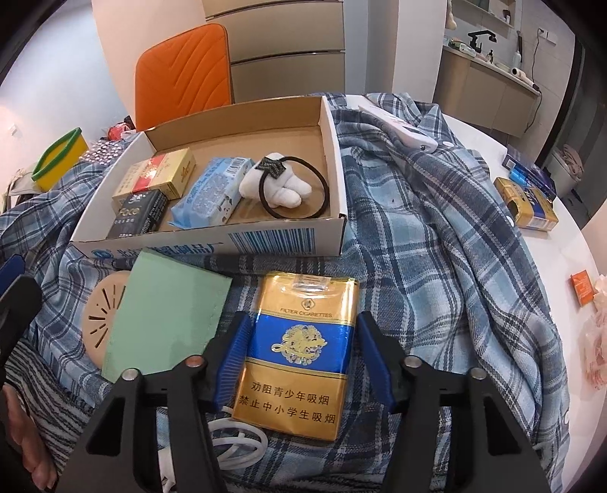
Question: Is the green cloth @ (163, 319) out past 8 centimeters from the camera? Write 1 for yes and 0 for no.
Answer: 1

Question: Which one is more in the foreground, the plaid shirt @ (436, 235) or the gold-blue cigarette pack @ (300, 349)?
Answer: the gold-blue cigarette pack

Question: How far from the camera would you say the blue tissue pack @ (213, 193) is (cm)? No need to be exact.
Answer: ~16 centimeters

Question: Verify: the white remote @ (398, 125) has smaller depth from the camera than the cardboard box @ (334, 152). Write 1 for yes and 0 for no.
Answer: 0

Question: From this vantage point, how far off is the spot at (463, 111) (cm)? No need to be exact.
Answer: ~87 centimeters

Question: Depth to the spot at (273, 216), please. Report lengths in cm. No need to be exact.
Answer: ~16 centimeters

